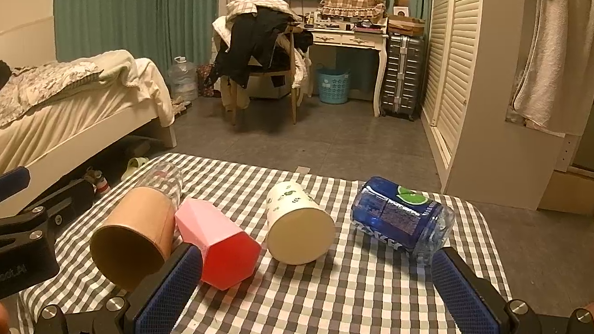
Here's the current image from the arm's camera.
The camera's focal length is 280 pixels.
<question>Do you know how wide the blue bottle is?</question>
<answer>Maybe 0.064 meters.</answer>
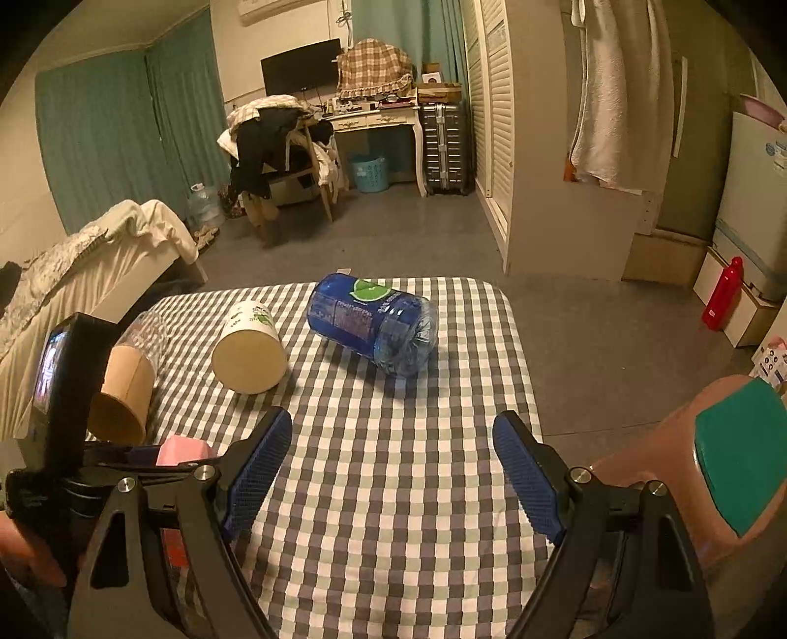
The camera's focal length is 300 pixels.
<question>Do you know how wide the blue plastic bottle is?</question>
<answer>Maybe 0.061 meters.</answer>
